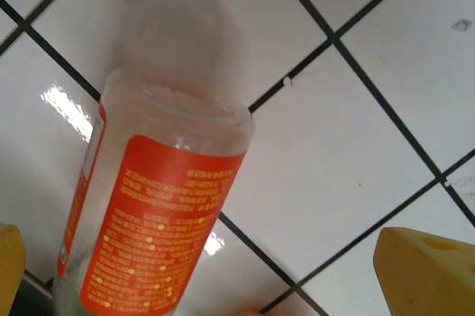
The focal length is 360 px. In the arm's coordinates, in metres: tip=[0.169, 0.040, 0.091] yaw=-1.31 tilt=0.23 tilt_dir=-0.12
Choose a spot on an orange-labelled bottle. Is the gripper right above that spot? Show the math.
Orange-labelled bottle: at (155, 242)
Spot straight below the gripper: (192, 197)
Gap right in the image ≈ -0.013 m
Gap up in the image ≈ -0.016 m
Image right, in the arm's axes = (cos(yaw), sin(yaw)) = (cos(-1.31), sin(-1.31)) = (0.258, -0.966)
Image up, in the arm's axes = (-sin(yaw), cos(yaw)) = (0.966, 0.258)
Move = gap right × image right + gap up × image up = -0.013 × (0.258, -0.966) + (-0.016) × (0.966, 0.258) = (-0.019, 0.008) m
New position = tip + move = (0.169, 0.040) + (-0.019, 0.008) = (0.150, 0.048) m
Distance to move = √((-0.019)² + 0.008²) = 0.021 m
Lined up (within 0.02 m)? 0.021 ≥ 0.02, so no
